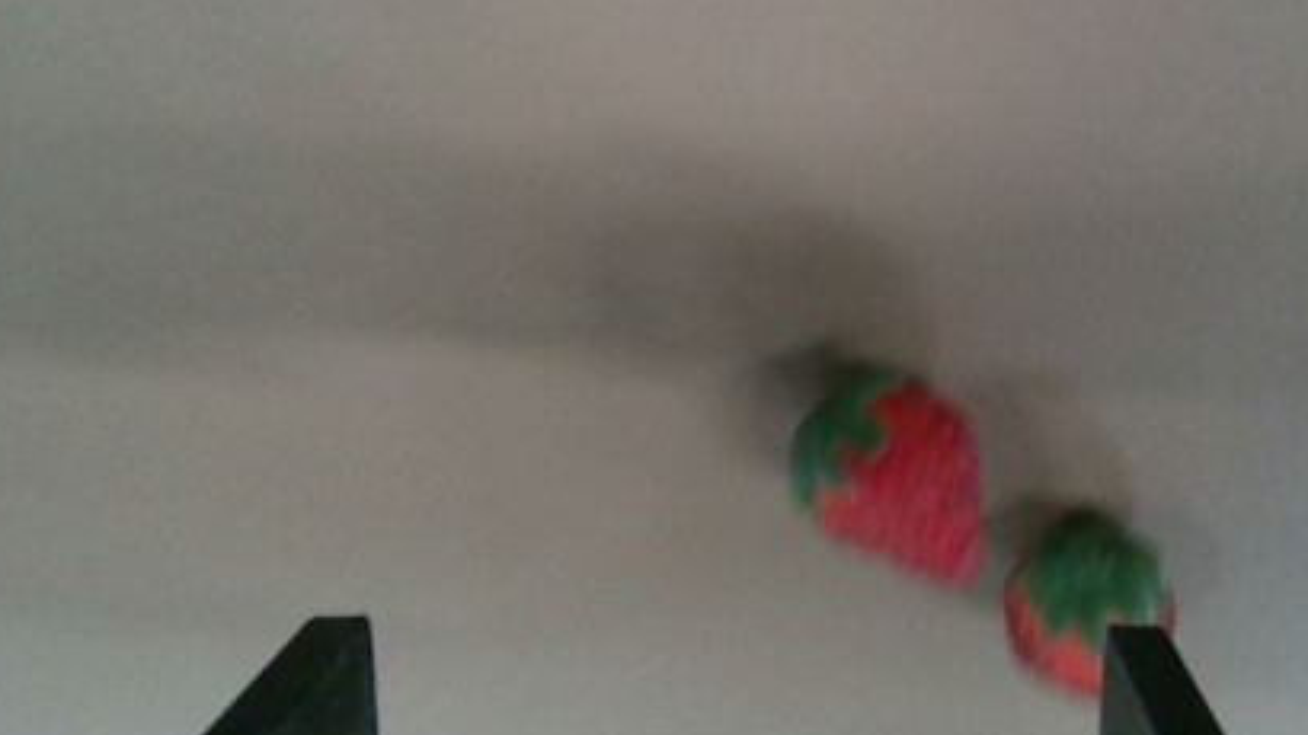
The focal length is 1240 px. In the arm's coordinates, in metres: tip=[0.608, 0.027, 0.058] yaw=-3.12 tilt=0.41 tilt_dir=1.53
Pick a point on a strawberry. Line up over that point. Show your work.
Strawberry: pixel (884, 458)
Where the gripper would land: (778, 349)
Error right in the image ≈ 0.019 m
Error up in the image ≈ -0.005 m
Image right, in the arm's axes = (cos(yaw), sin(yaw)) = (cos(-3.12), sin(-3.12)) = (-1.000, -0.022)
Image up, in the arm's axes = (-sin(yaw), cos(yaw)) = (0.022, -1.000)
Move = error right × image right + error up × image up = 0.019 × (-1.000, -0.022) + (-0.005) × (0.022, -1.000) = (-0.019, 0.005) m
New position = tip + move = (0.608, 0.027) + (-0.019, 0.005) = (0.589, 0.032) m
Length of the move = √((-0.019)² + 0.005²) = 0.01965 m
Lined up before moving (within 0.02 m)? 0.01965 < 0.02, so yes
